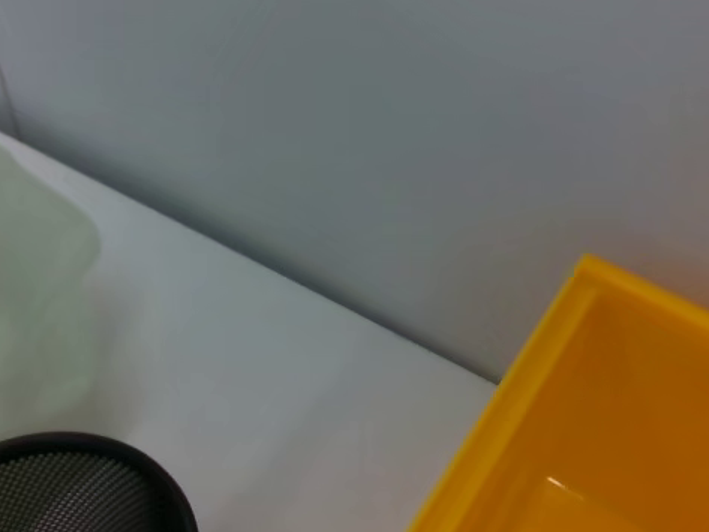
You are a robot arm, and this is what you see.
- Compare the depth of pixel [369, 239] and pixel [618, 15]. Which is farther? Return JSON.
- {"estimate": "pixel [369, 239]"}
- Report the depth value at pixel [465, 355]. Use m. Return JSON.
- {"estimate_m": 0.415}
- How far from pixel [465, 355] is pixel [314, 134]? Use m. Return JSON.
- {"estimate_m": 0.123}
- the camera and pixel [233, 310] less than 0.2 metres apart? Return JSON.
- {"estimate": false}
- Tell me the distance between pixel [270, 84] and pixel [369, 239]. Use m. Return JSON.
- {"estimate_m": 0.080}
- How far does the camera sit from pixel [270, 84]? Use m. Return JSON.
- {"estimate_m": 0.377}
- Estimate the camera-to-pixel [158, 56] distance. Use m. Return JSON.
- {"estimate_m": 0.405}
